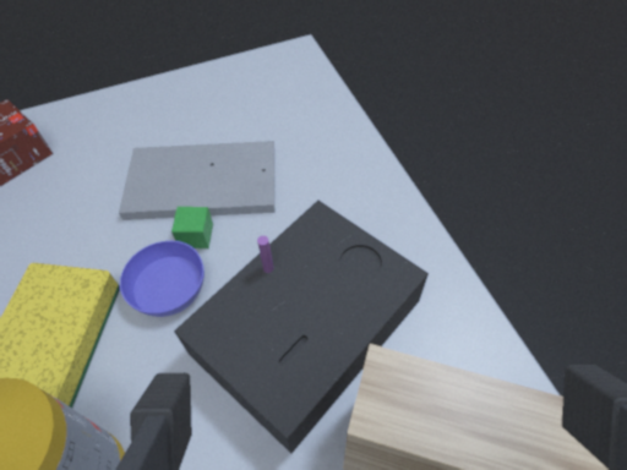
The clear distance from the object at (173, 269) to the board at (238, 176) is 42 millimeters.
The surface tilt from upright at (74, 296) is 90°.
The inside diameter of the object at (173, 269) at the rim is 69 millimeters.
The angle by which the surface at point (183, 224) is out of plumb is 89°.
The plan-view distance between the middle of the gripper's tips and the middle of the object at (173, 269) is 230 millimeters.
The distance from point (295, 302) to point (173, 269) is 137 millimeters.
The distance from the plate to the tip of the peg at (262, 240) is 40 millimeters.
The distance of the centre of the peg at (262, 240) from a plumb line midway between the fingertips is 170 millimeters.
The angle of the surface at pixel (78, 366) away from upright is 0°.
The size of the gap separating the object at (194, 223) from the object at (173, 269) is 4 millimeters.
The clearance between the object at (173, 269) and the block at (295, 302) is 28 millimeters.
